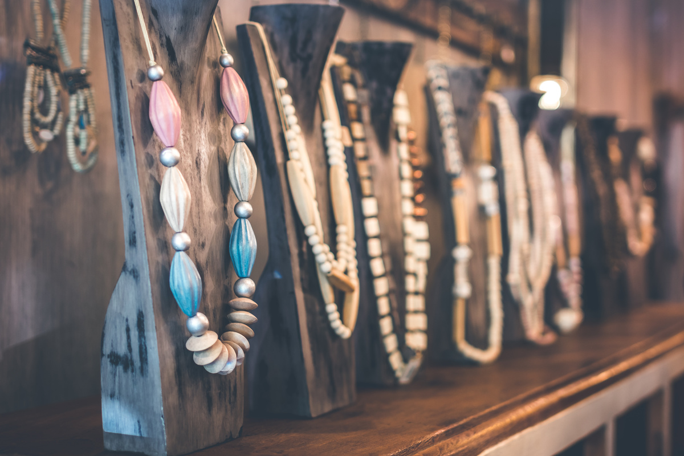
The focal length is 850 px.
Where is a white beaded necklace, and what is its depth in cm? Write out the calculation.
Position in the image: (410, 233)
Endpoints: (339, 55), (410, 381)
Size in pixels = √((410 - 339)² + (381 - 55)²) = 334 px
Actual size ≈ 31.3 cm
Depth = focal length · actual size / size in pixels = 850 · 31.3 / 334 = 79.7 cm
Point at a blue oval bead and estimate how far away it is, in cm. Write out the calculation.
Position in the image: (185, 284)
Endpoints: (179, 251), (191, 316)
Size in pixels = √((191 - 179)² + (316 - 251)²) = 66 px
Actual size ≈ 4.5 cm
Depth = focal length · actual size / size in pixels = 850 · 4.5 / 66 = 58.0 cm
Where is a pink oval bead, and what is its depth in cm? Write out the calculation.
Position in the image: (165, 113)
Endpoints: (158, 81), (171, 146)
Size in pixels = √((171 - 158)² + (146 - 81)²) = 66 px
Actual size ≈ 4.6 cm
Depth = focal length · actual size / size in pixels = 850 · 4.6 / 66 = 59.2 cm
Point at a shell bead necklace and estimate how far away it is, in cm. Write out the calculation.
Position in the image: (310, 205)
Endpoints: (260, 24), (351, 333)
Size in pixels = √((351 - 260)² + (333 - 24)²) = 322 px
Actual size ≈ 26.5 cm
Depth = focal length · actual size / size in pixels = 850 · 26.5 / 322 = 70.0 cm
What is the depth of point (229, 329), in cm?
61.8
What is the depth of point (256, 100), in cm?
69.4
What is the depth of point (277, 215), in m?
0.690
